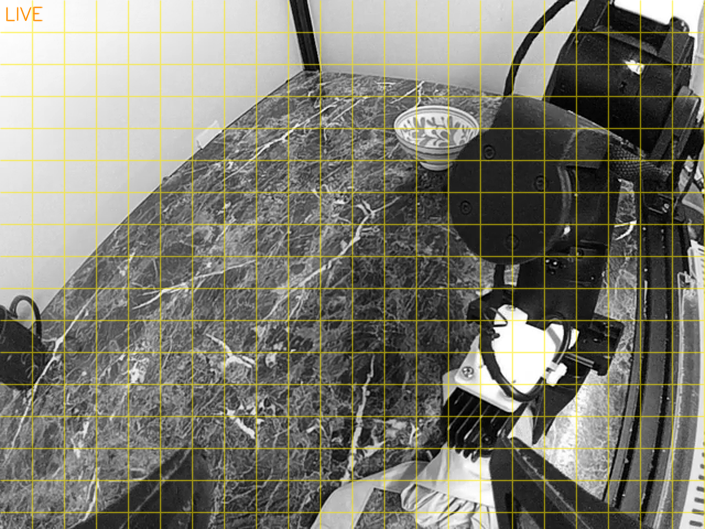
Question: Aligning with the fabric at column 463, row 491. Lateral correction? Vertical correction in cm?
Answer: Right 7.3 centimeters, down 12.4 centimeters.

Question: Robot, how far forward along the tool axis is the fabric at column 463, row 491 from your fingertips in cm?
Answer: ~6.5 centimeters.

